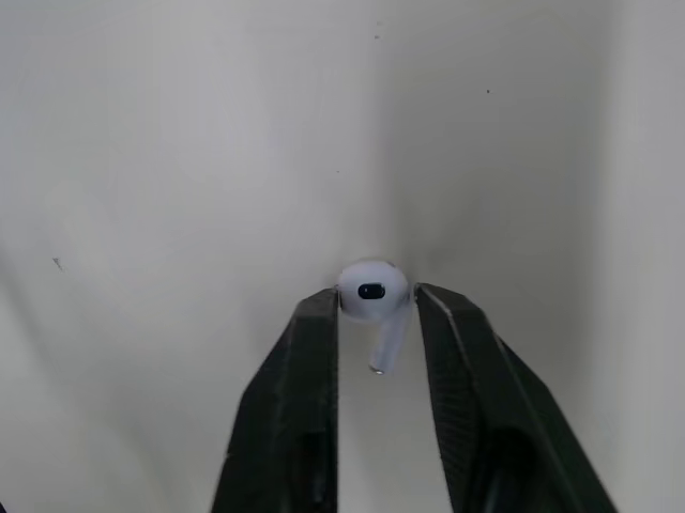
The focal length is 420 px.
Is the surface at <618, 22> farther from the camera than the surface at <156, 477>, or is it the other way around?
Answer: the surface at <156, 477>
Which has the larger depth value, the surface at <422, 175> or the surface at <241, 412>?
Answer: the surface at <422, 175>
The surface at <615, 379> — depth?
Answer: 11.5 centimetres
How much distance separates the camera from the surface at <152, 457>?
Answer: 14.1 centimetres
